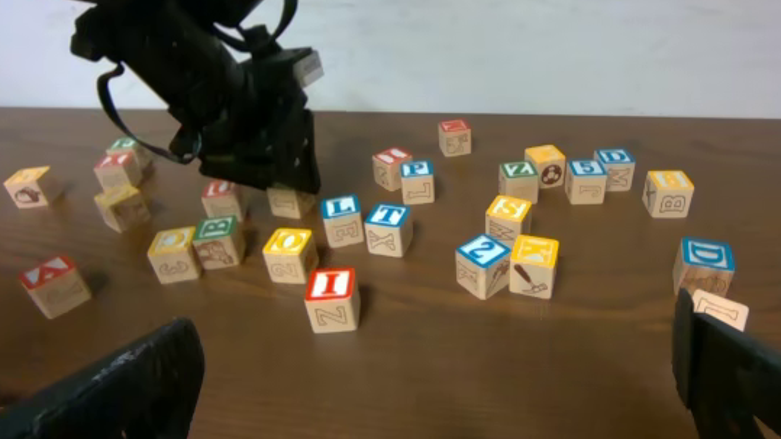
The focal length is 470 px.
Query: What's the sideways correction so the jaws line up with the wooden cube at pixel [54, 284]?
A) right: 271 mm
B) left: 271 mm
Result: B)
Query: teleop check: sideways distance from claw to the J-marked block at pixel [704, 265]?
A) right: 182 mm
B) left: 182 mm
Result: A)
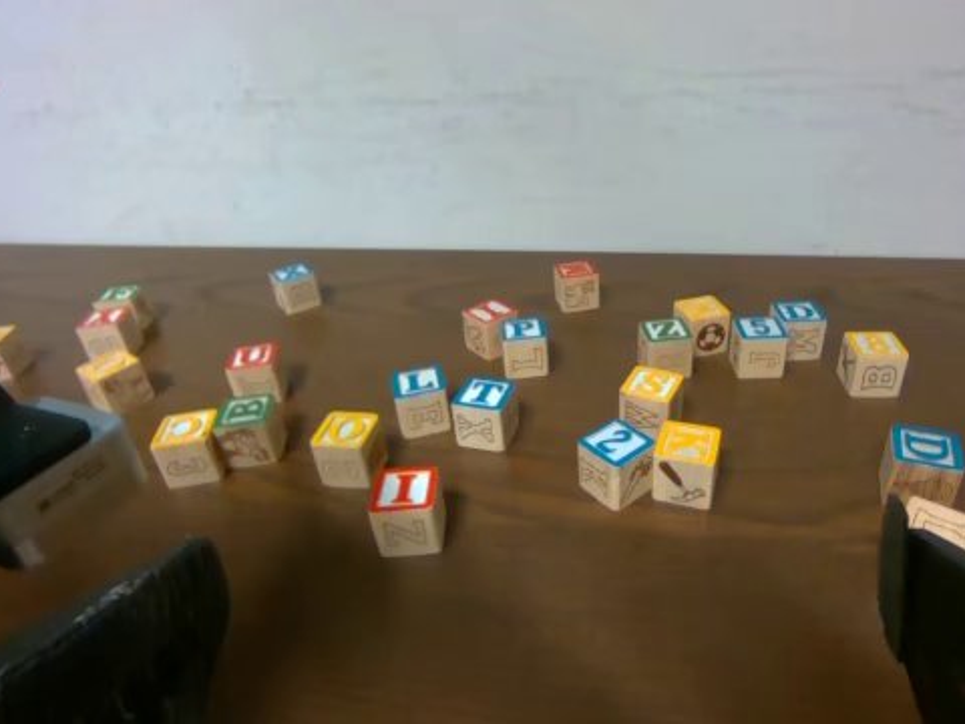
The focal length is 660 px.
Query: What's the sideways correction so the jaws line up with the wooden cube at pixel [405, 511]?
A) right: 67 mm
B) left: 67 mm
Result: B)
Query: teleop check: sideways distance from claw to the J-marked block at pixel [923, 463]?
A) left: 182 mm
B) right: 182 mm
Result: B)
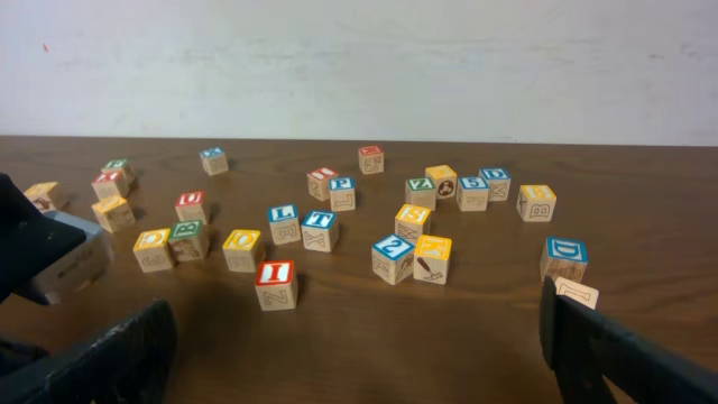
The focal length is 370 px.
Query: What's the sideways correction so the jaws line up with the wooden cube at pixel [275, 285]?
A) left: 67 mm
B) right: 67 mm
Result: A)
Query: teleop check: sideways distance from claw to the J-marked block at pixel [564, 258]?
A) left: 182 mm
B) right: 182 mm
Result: B)
